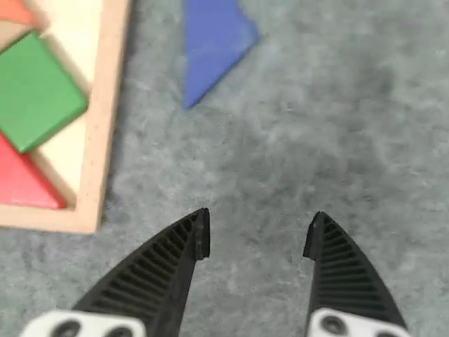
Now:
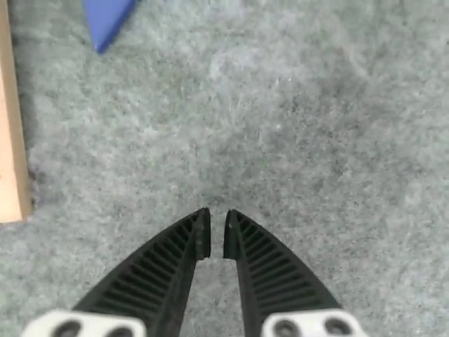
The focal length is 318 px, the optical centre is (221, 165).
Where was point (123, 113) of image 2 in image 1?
[192, 156]
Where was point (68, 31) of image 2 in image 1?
[166, 88]
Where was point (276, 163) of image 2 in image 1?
[308, 220]
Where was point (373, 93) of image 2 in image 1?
[394, 177]
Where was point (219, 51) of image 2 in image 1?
[279, 123]
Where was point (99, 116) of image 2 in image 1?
[173, 156]
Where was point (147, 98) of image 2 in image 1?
[215, 149]
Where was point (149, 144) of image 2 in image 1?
[208, 184]
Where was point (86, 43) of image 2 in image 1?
[177, 99]
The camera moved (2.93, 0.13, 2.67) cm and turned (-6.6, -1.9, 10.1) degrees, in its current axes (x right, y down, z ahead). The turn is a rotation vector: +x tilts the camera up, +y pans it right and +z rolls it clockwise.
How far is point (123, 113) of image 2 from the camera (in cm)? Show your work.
Match in image 1: (192, 156)
Lens distortion: small
With the camera's turn undone = (192, 156) rotated by (6.6, 1.9, -10.1) degrees = (198, 124)
Disparity in x = 198 - 123 = 75 px
Pixels from centre = 198 - 221 = -23 px
Depth = (focal length * move right - pixels from centre * move ahead) / disparity = (318 * 2.93 - (-23) * 2.67) / 75 = (931.74 - (-61.41)) / 75 = 993.15 / 75 = 13.2 cm
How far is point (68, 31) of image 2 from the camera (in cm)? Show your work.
Match in image 1: (166, 88)
Lens distortion: small
With the camera's turn undone = (166, 88) rotated by (6.6, 1.9, -10.1) degrees = (159, 59)
Disparity in x = 159 - 68 = 91 px
Pixels from centre = 159 - 221 = -62 px
Depth = (focal length * move right - pixels from centre * move ahead) / disparity = (318 * 2.93 - (-62) * 2.67) / 91 = (931.74 - (-165.54)) / 91 = 1097.28 / 91 = 12.1 cm
